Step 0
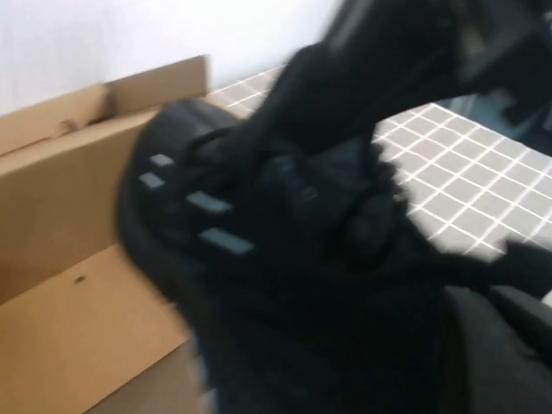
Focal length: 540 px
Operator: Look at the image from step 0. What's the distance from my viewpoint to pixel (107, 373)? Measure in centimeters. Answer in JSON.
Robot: {"result_cm": 41.8}
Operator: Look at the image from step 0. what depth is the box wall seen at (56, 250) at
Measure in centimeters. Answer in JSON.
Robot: {"result_cm": 46.9}
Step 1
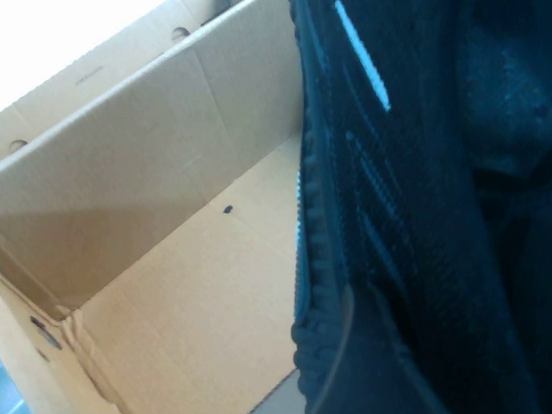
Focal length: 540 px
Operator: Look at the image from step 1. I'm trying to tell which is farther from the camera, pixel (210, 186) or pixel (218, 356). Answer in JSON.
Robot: {"result": "pixel (210, 186)"}
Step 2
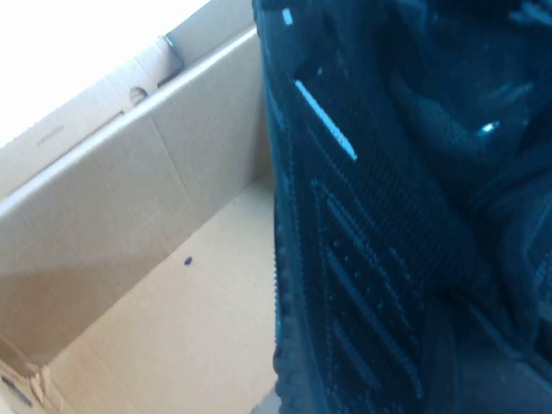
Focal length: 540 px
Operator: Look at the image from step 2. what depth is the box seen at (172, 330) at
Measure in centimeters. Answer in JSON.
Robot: {"result_cm": 38.2}
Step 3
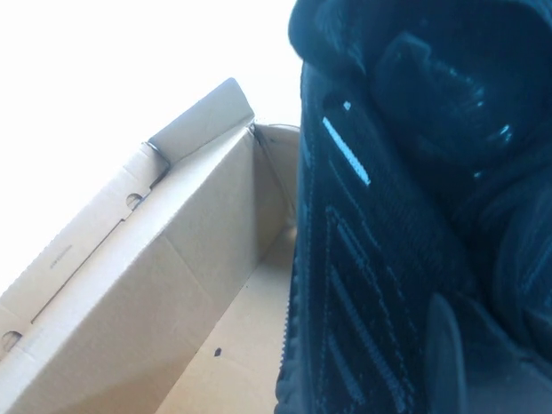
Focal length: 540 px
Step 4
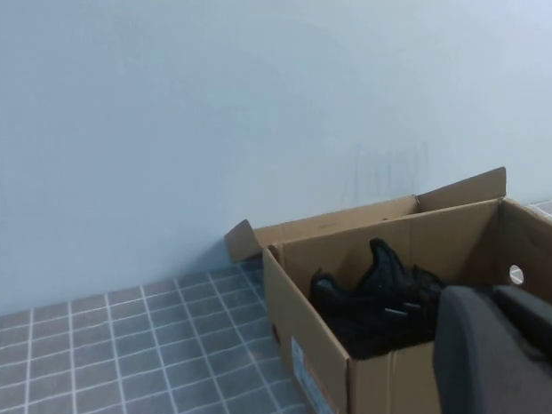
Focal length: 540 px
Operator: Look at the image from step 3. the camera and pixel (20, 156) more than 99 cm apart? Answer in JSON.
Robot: {"result": false}
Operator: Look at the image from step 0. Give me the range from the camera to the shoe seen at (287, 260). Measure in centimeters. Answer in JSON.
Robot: {"result_cm": 19.5}
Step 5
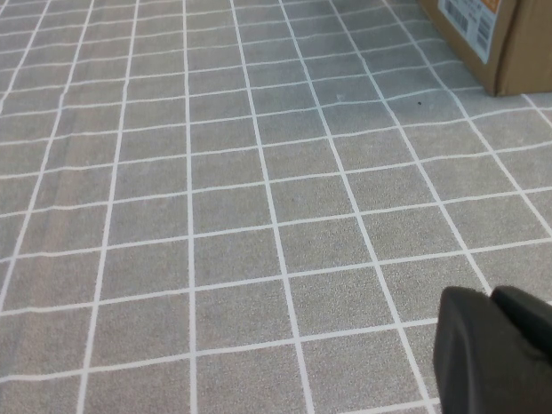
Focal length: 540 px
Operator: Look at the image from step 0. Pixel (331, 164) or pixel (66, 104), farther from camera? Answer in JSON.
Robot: {"result": "pixel (66, 104)"}
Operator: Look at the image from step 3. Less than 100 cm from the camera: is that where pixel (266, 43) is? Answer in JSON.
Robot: {"result": true}
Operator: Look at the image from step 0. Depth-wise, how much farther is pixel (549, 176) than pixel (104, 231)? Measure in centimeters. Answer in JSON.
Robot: {"result_cm": 20.7}
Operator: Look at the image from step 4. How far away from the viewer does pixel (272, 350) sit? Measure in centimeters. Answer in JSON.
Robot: {"result_cm": 63.0}
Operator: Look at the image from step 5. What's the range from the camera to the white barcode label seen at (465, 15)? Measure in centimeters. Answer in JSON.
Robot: {"result_cm": 41.4}
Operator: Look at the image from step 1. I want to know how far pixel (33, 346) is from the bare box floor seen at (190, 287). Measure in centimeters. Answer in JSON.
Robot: {"result_cm": 14.6}
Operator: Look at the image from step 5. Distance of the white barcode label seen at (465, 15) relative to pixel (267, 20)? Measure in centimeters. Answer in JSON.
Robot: {"result_cm": 18.3}
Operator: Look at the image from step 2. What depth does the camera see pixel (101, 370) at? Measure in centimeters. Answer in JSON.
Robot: {"result_cm": 37.1}
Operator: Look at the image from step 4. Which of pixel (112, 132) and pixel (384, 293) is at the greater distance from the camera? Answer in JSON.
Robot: {"result": "pixel (112, 132)"}
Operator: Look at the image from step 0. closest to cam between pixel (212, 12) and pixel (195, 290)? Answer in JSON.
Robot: {"result": "pixel (195, 290)"}
